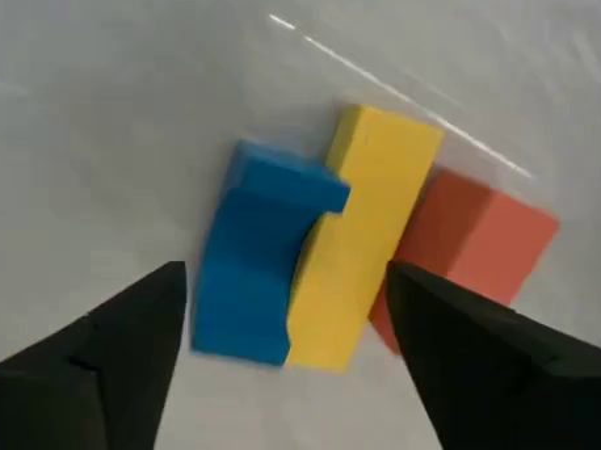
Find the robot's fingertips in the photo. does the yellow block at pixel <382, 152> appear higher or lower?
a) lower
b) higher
b
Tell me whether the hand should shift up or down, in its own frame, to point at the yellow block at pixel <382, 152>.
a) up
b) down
a
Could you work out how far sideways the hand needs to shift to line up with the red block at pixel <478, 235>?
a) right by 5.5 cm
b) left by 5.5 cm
a
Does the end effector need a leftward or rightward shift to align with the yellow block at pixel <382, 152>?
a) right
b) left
a
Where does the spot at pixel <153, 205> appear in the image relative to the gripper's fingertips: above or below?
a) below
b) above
b
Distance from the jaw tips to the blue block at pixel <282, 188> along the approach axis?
2.2 cm.
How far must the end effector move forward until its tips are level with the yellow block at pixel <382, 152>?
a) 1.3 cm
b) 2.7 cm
b
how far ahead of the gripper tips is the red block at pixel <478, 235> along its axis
2.0 cm.
